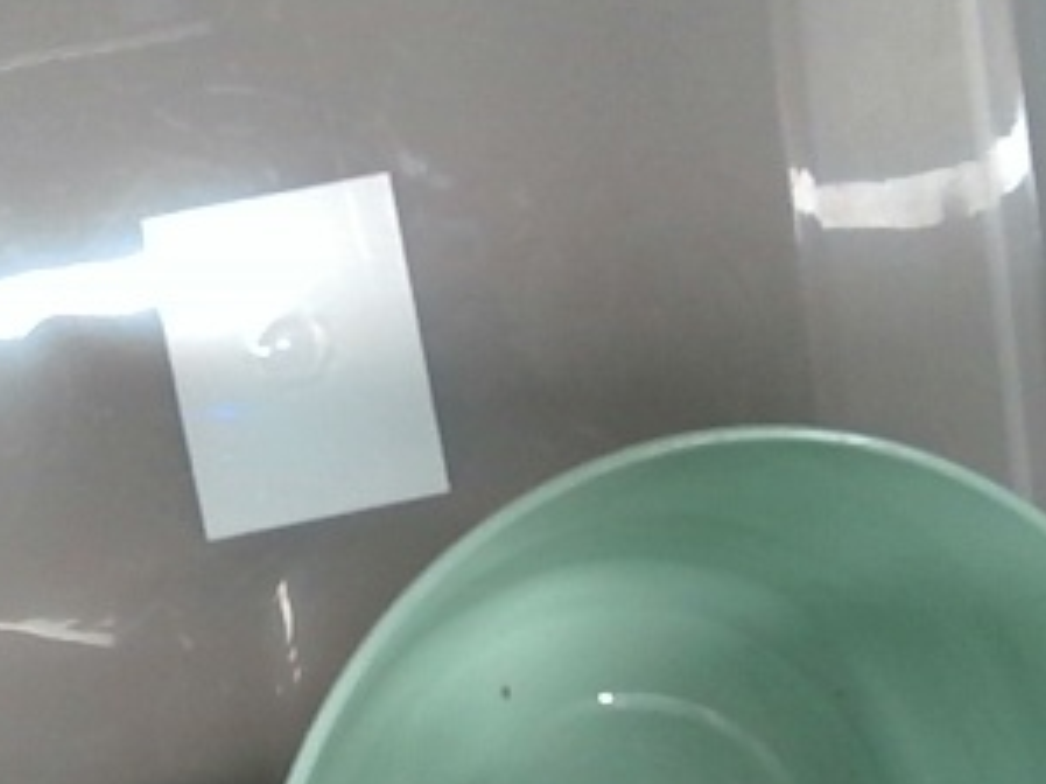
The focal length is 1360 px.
Operator: Rotate the picture 90 degrees anticlockwise: which edge, bottom or top, is the bowl at (771, 771) now closer to?
Options: top | bottom
Robot: top
Operator: Would the part of the bowl at (771, 771) survive a crop that discards the left half of the image?
Options: no | yes
Robot: yes
